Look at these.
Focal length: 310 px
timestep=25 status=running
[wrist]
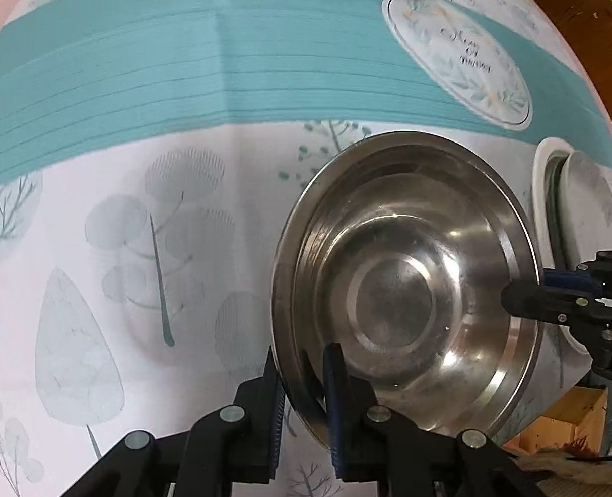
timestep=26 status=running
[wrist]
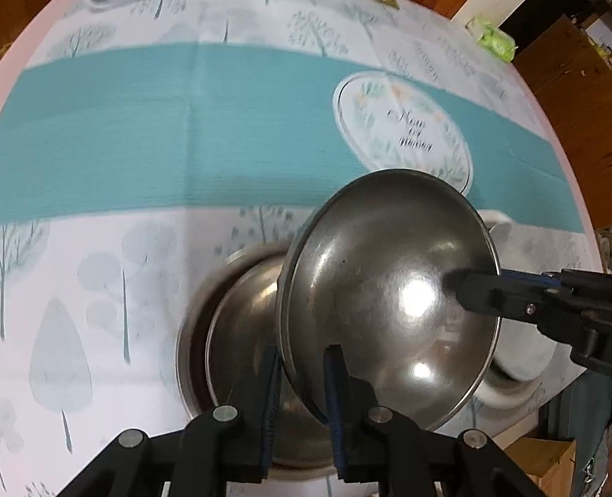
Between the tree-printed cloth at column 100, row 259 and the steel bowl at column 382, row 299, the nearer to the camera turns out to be the steel bowl.
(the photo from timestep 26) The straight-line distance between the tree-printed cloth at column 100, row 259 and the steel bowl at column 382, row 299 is 7.8 inches.
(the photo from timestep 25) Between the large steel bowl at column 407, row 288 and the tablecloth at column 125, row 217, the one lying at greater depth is the large steel bowl.
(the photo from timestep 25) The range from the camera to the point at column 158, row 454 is 2.4 inches.
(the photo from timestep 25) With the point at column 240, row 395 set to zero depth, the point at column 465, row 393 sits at 2.2 inches.
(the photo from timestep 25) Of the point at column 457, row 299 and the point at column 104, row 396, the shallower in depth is the point at column 104, row 396.
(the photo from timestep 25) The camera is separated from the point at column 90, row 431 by 4.5 inches.
